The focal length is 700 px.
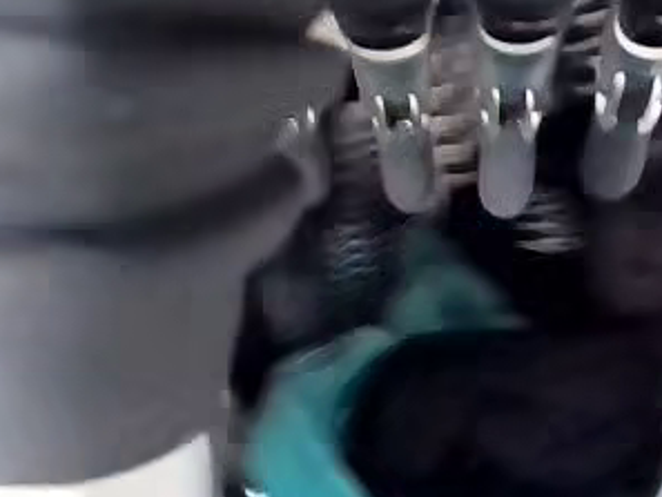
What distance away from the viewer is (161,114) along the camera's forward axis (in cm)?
4.6

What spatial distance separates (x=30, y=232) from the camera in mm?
46

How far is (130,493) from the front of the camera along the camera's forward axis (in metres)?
0.06

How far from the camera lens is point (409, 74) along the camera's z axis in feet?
0.47

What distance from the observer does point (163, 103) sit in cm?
4.6

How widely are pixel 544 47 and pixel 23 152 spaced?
114mm

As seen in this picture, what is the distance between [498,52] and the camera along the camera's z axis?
138mm

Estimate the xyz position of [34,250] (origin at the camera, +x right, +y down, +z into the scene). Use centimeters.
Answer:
(-1.7, 0.0, 4.6)

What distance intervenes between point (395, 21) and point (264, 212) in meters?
0.07

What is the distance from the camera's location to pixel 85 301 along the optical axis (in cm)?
4.7

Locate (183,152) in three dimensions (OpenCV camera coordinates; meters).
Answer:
(-0.009, -0.006, 0.048)

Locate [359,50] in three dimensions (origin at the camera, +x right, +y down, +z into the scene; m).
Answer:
(0.005, -0.033, 0.127)

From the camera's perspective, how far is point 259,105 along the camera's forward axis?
52 mm

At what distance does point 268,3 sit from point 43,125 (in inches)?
0.69

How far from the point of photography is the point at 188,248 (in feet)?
0.16
